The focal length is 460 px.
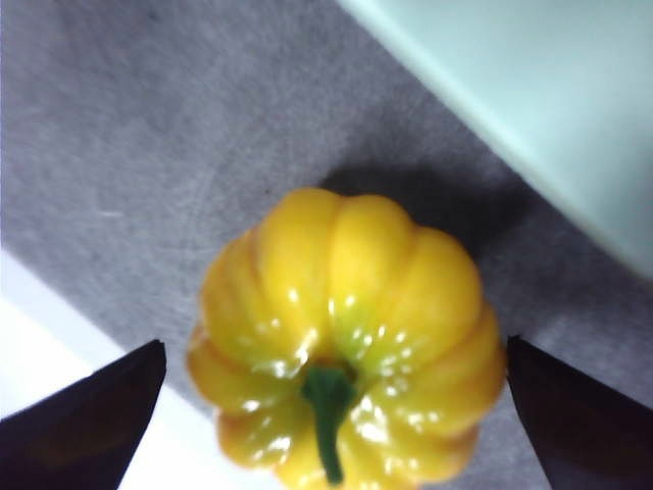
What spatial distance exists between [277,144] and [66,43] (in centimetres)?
7.4

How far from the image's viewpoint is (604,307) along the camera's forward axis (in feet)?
0.456

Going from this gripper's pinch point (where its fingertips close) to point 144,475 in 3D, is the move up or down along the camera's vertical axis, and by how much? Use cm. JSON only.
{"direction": "down", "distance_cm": 6.8}

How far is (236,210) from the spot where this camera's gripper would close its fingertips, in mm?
59

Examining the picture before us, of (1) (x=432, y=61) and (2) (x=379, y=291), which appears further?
(2) (x=379, y=291)

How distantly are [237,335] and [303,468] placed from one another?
35 mm

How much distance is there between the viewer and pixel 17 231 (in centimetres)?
16.9

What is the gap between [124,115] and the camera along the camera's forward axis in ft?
0.487

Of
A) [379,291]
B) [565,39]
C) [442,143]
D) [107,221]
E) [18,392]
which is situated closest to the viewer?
[565,39]

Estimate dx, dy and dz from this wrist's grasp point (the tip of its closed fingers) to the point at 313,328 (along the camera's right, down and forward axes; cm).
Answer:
(-0.6, -1.1, -2.2)

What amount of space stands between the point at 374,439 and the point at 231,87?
0.348 feet

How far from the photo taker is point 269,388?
106 millimetres

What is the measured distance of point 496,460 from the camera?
0.528 ft

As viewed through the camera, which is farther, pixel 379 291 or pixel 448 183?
pixel 448 183

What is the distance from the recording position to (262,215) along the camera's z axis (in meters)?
0.150

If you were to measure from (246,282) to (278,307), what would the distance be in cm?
1.1

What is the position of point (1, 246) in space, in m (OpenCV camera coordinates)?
(-0.125, 0.001, 0.173)

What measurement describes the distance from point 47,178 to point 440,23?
14.5 centimetres

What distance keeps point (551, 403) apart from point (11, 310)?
0.630 ft

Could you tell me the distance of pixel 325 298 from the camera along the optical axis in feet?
0.330

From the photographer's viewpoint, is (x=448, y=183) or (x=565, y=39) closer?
(x=565, y=39)

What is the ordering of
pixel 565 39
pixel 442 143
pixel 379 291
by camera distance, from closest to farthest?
pixel 565 39, pixel 379 291, pixel 442 143

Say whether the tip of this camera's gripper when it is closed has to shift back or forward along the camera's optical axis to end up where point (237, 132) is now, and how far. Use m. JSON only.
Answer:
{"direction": "forward", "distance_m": 0.020}

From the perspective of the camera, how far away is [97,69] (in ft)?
0.477

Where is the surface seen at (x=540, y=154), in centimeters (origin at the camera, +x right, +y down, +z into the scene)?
(3.5, -1.5, 8.0)

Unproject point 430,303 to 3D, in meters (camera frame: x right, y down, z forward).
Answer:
(0.021, 0.013, 0.101)

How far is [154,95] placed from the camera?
0.144 metres
